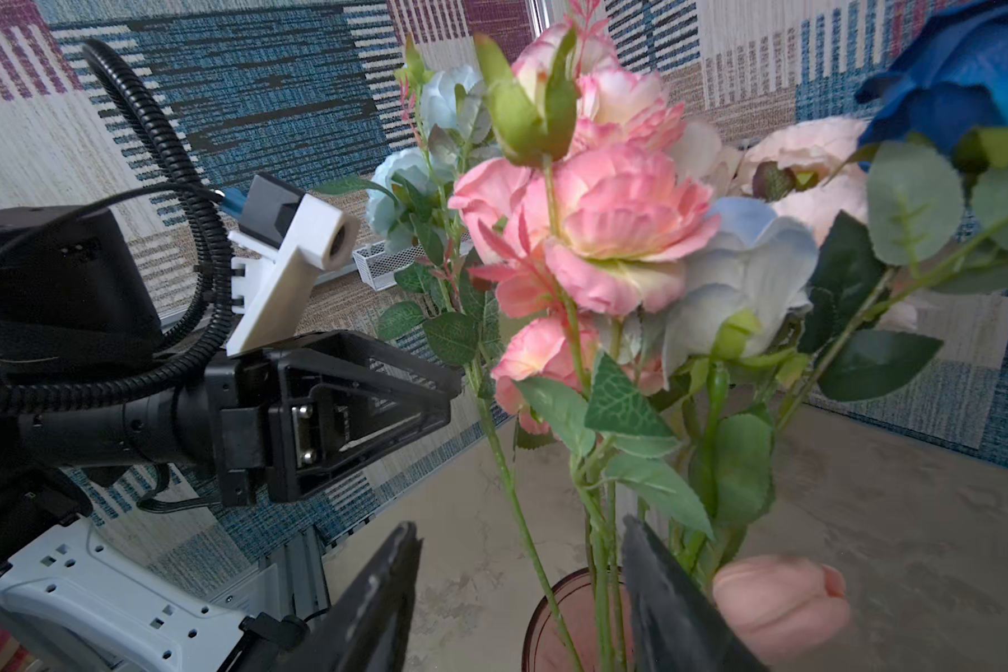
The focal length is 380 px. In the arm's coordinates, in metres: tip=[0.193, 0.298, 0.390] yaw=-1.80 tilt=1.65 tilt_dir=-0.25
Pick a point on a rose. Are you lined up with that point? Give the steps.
Rose: pixel (959, 92)
Where the gripper would land if lowered straight down: below the image
Error right in the image ≈ 0.153 m
Error up in the image ≈ 0.059 m
Image right, in the arm's axes = (cos(yaw), sin(yaw)) = (cos(-1.80), sin(-1.80)) = (-0.227, -0.974)
Image up, in the arm's axes = (-sin(yaw), cos(yaw)) = (0.974, -0.227)
Move = error right * image right + error up * image up = 0.153 * (-0.227, -0.974) + 0.059 * (0.974, -0.227) = (0.023, -0.162) m
New position = tip + move = (0.193, 0.298) + (0.023, -0.162) = (0.216, 0.136) m
Length of the move = sqrt(0.023^2 + (-0.162)^2) = 0.164 m
Lined up (within 0.02 m)? 0.164 >= 0.02, so no
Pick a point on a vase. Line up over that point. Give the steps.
Vase: pixel (544, 631)
Where the gripper would land if lowered straight down: below the image
Error right in the image ≈ -0.026 m
Error up in the image ≈ 0.082 m
Image right, in the arm's axes = (cos(yaw), sin(yaw)) = (cos(-1.80), sin(-1.80)) = (-0.227, -0.974)
Image up, in the arm's axes = (-sin(yaw), cos(yaw)) = (0.974, -0.227)
Move = error right * image right + error up * image up = -0.026 * (-0.227, -0.974) + 0.082 * (0.974, -0.227) = (0.086, 0.007) m
New position = tip + move = (0.193, 0.298) + (0.086, 0.007) = (0.279, 0.305) m
Length of the move = sqrt(0.086^2 + 0.007^2) = 0.086 m
Lined up before moving (within 0.02 m)? 0.086 >= 0.02, so no
